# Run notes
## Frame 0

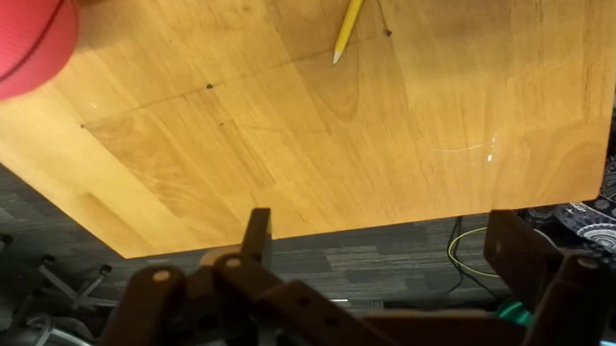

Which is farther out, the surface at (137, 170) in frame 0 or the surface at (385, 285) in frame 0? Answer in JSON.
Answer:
{"result": "surface at (385, 285) in frame 0"}
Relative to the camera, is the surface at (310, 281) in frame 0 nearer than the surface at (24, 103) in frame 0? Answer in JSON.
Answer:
{"result": false}
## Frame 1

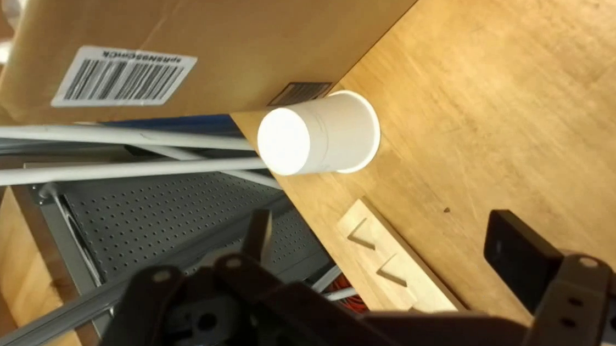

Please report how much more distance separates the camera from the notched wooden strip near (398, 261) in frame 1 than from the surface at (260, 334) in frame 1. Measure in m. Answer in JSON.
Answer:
{"result_m": 0.32}
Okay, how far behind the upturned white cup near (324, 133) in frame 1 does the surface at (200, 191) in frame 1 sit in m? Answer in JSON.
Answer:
{"result_m": 0.86}
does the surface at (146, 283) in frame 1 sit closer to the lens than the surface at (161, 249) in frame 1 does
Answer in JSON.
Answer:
{"result": true}
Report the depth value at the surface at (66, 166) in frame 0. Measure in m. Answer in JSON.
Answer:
{"result_m": 0.45}
